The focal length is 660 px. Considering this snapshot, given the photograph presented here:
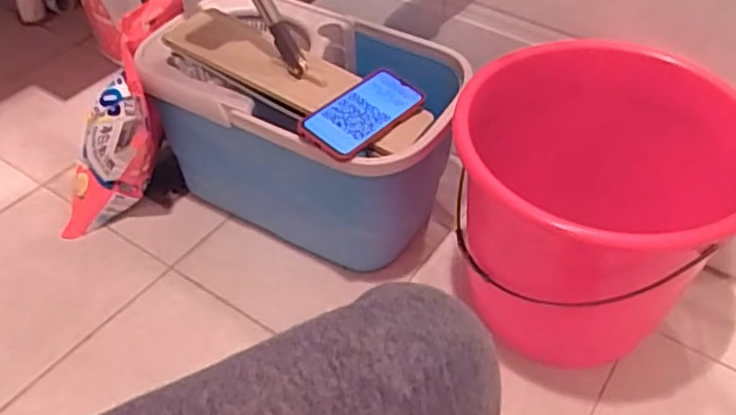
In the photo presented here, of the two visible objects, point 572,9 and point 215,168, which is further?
point 215,168

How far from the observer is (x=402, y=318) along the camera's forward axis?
0.34 m

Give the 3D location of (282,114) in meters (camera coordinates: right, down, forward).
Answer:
(-0.109, -0.119, 0.849)

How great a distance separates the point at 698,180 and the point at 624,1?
251 mm

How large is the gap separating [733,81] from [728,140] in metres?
0.08

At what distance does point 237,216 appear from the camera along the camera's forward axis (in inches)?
42.71

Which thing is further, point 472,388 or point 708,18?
point 708,18

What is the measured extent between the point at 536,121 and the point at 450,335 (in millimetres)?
629

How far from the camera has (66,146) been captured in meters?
1.19

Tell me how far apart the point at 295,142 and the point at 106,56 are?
0.81m

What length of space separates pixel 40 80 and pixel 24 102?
69mm

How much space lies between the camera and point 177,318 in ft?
3.16

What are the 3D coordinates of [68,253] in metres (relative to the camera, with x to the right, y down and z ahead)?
(-0.469, 0.071, 1.059)

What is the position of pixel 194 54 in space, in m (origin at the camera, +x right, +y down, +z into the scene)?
(-0.234, -0.208, 0.902)

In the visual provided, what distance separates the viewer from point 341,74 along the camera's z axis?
2.943ft

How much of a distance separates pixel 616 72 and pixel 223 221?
2.106 feet

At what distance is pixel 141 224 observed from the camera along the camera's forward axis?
3.614 feet

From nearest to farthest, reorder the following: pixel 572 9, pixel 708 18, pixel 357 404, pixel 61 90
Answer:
pixel 357 404, pixel 708 18, pixel 572 9, pixel 61 90

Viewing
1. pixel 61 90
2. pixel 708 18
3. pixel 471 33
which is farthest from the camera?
pixel 61 90

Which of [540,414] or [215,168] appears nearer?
[540,414]

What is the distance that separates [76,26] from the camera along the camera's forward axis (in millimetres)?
1506

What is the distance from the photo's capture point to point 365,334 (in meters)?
0.34

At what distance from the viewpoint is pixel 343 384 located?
326 millimetres
